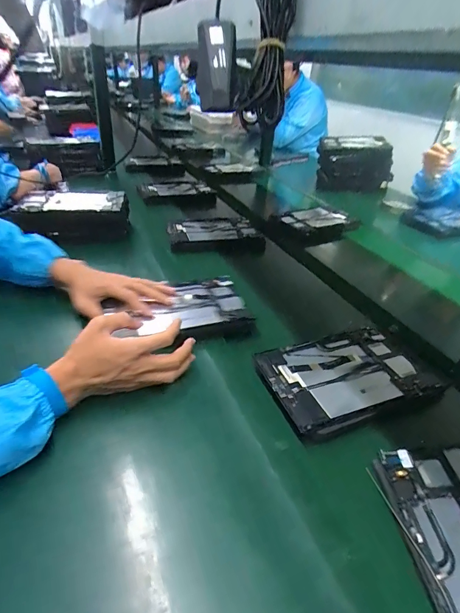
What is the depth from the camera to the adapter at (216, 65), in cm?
32.3
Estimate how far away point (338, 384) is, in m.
0.524
